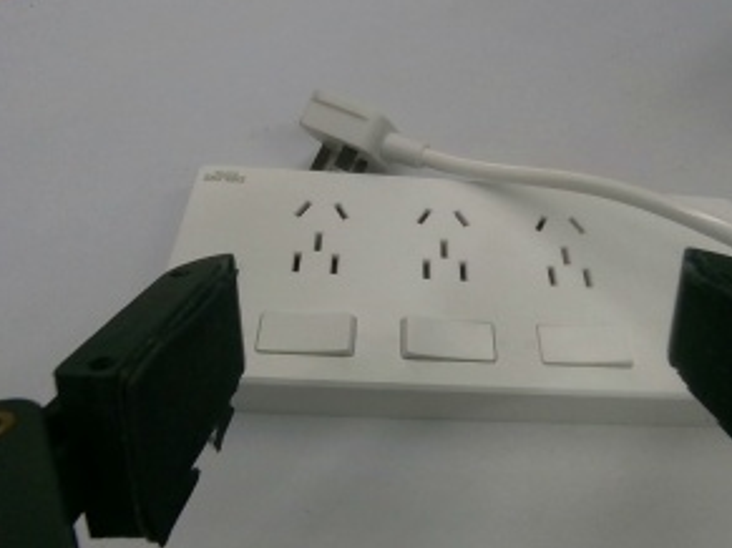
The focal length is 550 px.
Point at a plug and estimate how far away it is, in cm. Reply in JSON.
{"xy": [350, 126], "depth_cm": 21.2}
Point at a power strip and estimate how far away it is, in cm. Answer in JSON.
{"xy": [454, 300], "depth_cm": 18.0}
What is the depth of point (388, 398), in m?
0.17
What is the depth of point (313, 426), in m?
0.18
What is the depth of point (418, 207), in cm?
20.3
